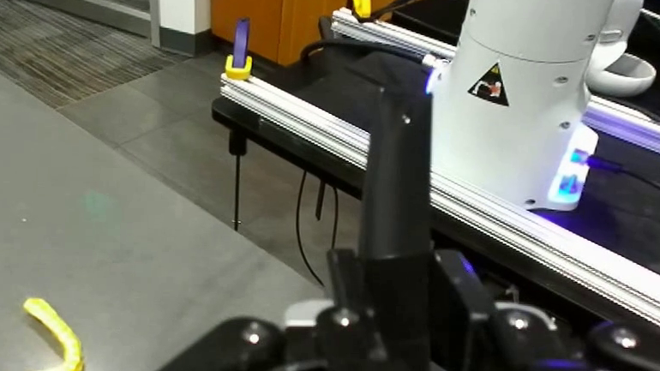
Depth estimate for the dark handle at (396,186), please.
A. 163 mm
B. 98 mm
A
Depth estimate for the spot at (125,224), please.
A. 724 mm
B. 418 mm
B
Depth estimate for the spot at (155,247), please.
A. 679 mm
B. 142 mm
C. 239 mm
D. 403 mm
D
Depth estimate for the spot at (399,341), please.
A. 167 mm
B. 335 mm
A
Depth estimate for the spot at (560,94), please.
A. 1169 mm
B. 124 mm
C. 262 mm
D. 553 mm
D
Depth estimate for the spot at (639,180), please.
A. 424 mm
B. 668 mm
B
